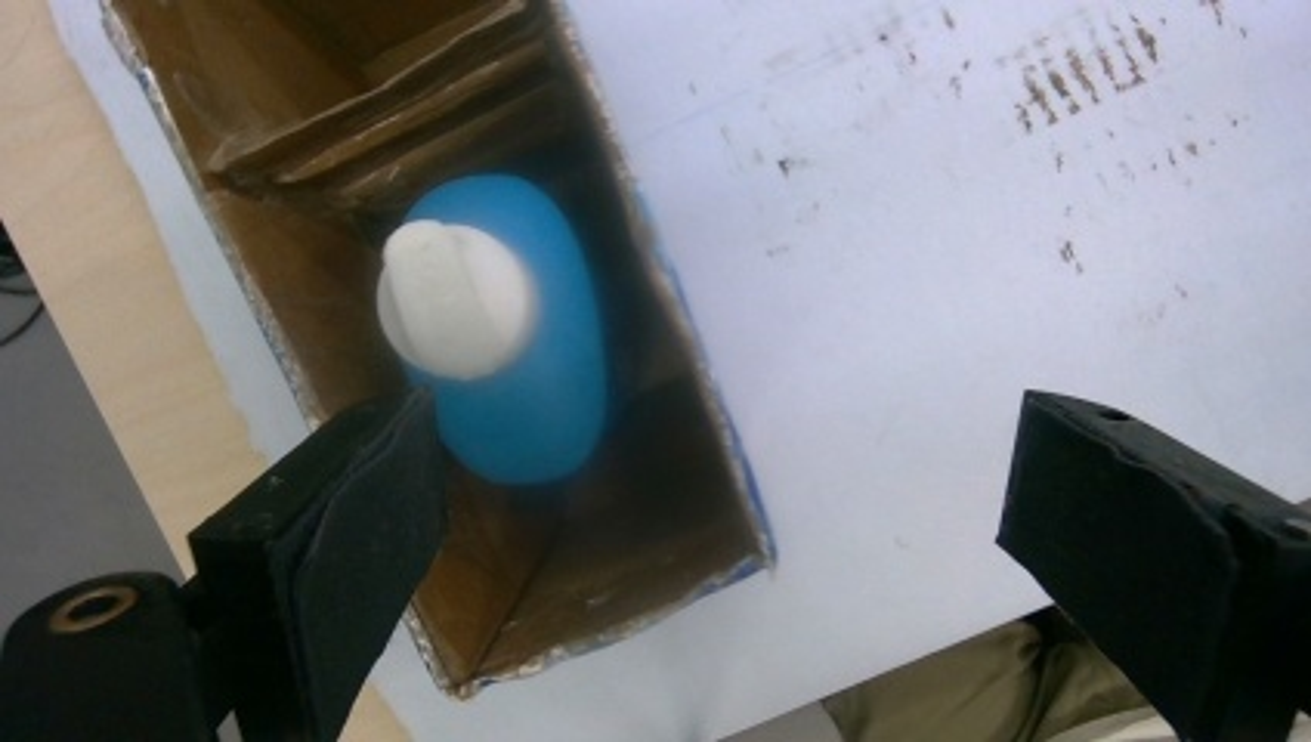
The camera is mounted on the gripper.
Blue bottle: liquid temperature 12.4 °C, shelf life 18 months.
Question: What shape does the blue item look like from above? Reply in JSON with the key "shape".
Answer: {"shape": "oval"}

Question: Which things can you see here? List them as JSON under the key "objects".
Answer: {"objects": ["cardboard box", "blue bottle with a white top", "black gripper fingers", "white surface with brown marks", "light wooden edge", "olive-coloured fabric", "dark cable"]}

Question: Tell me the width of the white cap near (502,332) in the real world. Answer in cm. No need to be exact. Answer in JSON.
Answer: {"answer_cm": 3}

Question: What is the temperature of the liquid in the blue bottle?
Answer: 12.4 °C

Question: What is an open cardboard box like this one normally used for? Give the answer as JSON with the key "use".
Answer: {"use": "holding, storing or carrying things"}

